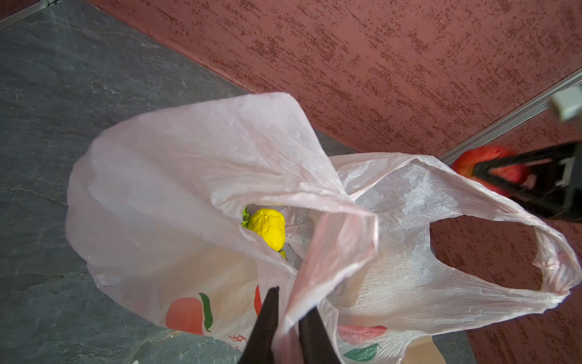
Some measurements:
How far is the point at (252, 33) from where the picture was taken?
49.4 cm
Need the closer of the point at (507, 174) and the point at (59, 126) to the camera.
the point at (507, 174)
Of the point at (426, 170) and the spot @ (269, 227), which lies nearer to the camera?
the point at (426, 170)
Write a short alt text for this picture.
An open white plastic bag with a yellow item inside, beside a dark gripper holding a red object.
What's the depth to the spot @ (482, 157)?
25.4 cm
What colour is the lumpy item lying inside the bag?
Bright yellow.
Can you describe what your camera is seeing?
A thin white plastic bag with red and green printing is held open over a dark grey surface, with a yellow item inside it, a blurry dark gripper holding something red at the right, and a reddish patterned surface behind.
